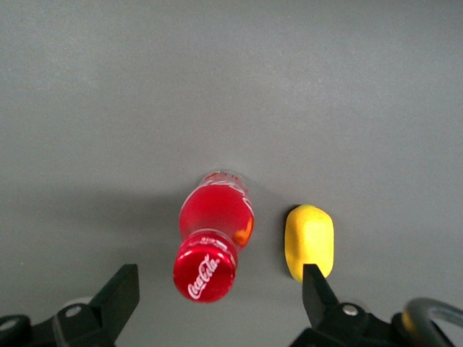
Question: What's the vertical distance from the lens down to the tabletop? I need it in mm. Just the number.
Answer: 296

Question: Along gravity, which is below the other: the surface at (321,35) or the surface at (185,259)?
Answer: surface at (321,35)

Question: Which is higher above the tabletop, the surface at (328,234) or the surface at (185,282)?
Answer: surface at (185,282)

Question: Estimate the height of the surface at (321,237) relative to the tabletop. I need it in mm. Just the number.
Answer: 45

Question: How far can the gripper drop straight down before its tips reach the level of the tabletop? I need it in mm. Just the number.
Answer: 148

